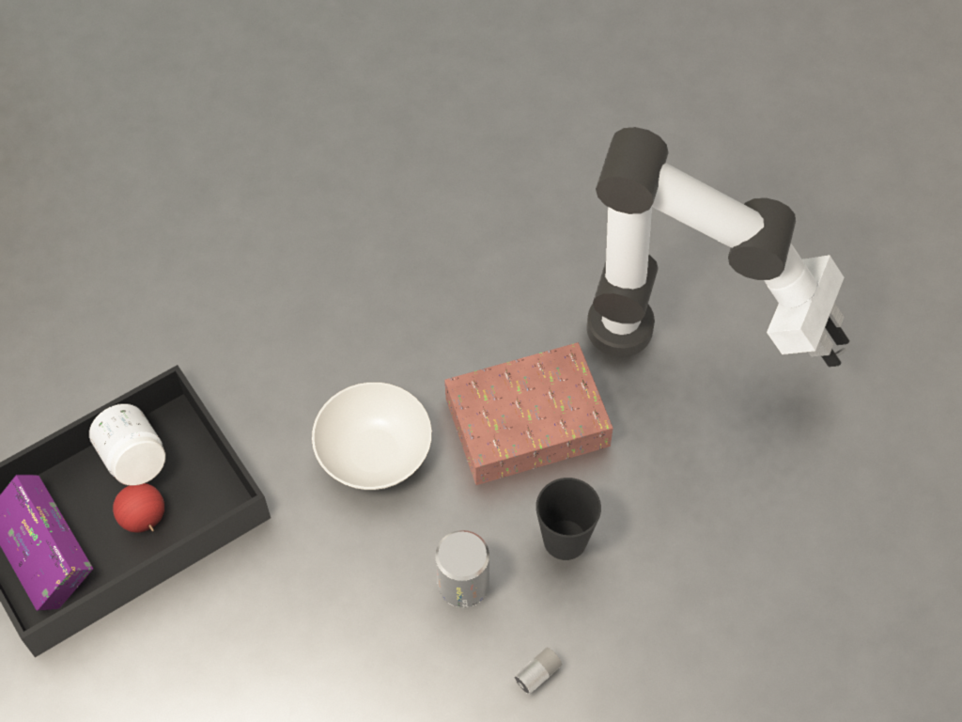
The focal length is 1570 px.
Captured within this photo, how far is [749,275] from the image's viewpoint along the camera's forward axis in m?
2.208

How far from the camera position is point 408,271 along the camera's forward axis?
2504 millimetres

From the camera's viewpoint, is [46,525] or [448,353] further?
[448,353]

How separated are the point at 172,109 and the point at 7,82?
0.296 meters

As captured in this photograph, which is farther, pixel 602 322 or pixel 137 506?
pixel 602 322

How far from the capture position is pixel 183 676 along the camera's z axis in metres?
2.174

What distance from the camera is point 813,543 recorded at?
2.266 m

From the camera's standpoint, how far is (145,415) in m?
2.374

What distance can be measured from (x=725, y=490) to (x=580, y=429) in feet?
0.769

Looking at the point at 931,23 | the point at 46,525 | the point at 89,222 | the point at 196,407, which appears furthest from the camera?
the point at 931,23

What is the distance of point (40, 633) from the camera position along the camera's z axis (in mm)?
2144

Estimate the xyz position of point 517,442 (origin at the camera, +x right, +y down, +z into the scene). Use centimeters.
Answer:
(5.3, 11.8, 228.3)

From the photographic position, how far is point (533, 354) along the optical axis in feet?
7.960

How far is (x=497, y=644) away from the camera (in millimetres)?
2194

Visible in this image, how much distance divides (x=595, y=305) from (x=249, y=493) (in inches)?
22.83

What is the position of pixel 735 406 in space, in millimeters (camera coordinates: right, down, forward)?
(386, 69, 2379)

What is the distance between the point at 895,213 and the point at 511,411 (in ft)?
2.446
